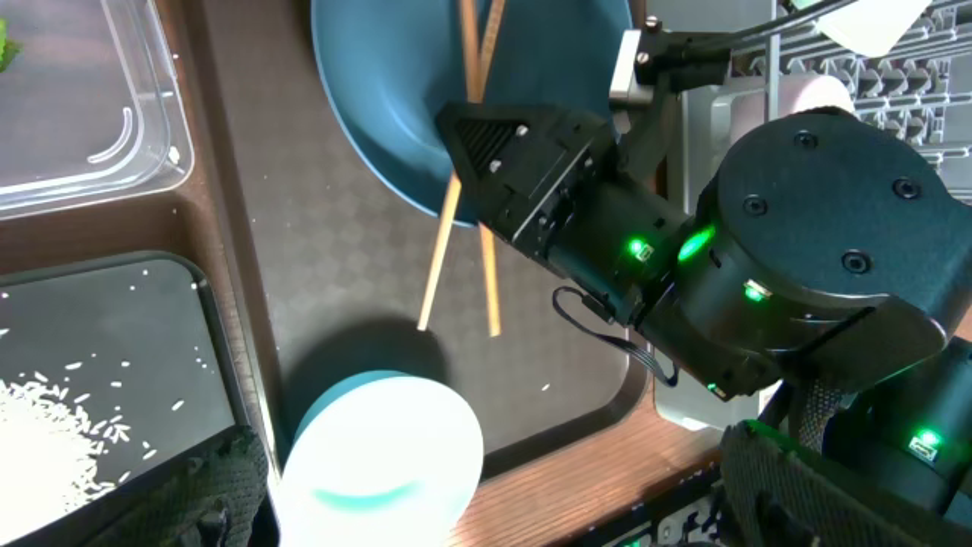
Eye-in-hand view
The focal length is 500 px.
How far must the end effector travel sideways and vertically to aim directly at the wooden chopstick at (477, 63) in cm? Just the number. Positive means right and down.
(-0.7, -5.6)

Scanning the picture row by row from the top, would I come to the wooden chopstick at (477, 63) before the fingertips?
yes

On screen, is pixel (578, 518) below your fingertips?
yes

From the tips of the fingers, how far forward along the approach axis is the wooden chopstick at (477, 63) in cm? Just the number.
25.4

